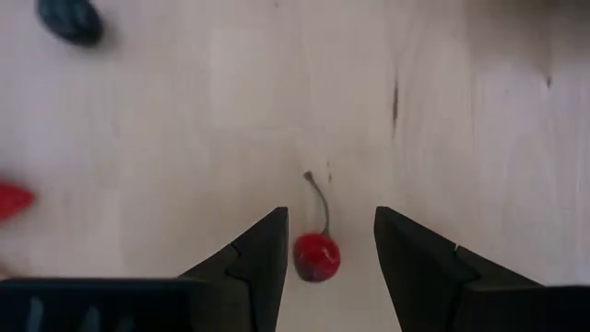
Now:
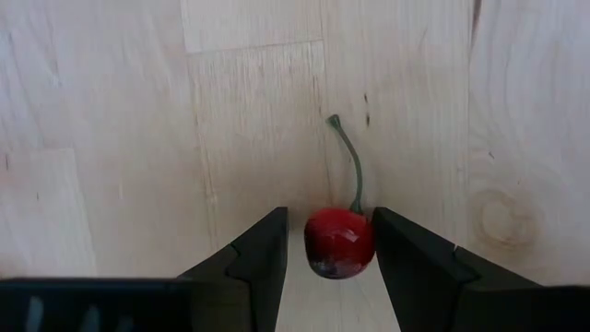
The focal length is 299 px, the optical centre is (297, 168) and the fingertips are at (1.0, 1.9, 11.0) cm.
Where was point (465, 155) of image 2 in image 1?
[394, 202]
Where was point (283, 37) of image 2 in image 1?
[278, 124]
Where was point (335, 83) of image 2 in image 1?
[309, 153]
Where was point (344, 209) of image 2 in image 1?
[318, 234]
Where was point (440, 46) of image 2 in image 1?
[374, 135]
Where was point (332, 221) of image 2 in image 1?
[310, 242]
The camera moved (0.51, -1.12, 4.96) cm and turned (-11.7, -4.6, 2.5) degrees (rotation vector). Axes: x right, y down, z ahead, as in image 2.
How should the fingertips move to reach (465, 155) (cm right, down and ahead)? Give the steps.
Match in image 1: (394, 202)
Lens distortion: small
With the camera's turn undone = (394, 202) rotated by (11.7, 4.6, -2.5) degrees = (421, 136)
Disparity in x = 421 - 465 = -44 px
Pixels from centre = 421 - 297 = 124 px
Depth = (focal length * move right - pixels from centre * move ahead) / disparity = (299 * 0.51 - 124 * 4.96) / (-44) = (152.49 - 615.04) / (-44) = -462.55 / (-44) = 10.5 cm
Right of the camera = (x - centre x) * depth / focal length = (465 - 297) * 10.5 / 299 = 5.9 cm
Down from the camera = (y - centre y) * depth / focal length = (155 - 168) * 10.5 / 299 = -0.5 cm
Offset = (right, down, depth) - fingertips = (5.9, -0.5, 10.5) - (1.0, 1.9, 11.0) = (4.9, -2.4, -0.5) cm
Between the fingers? no
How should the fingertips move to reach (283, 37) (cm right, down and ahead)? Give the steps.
Match in image 1: (278, 124)
Lens distortion: small
With the camera's turn undone = (278, 124) rotated by (11.7, 4.6, -2.5) degrees = (298, 59)
Disparity in y = 59 - 37 = 22 px
Pixels from centre = 59 - 168 = -109 px
Depth = (focal length * move down - pixels from centre * move ahead) / disparity = (299 * (-1.12) - (-109) * 4.96) / 22 = (-334.88 - (-540.64)) / 22 = 205.76 / 22 = 9.4 cm
Right of the camera = (x - centre x) * depth / focal length = (283 - 297) * 9.4 / 299 = -0.4 cm
Down from the camera = (y - centre y) * depth / focal length = (37 - 168) * 9.4 / 299 = -4.1 cm
Offset = (right, down, depth) - fingertips = (-0.4, -4.1, 9.4) - (1.0, 1.9, 11.0) = (-1.4, -6.0, -1.6) cm
Between the fingers? no
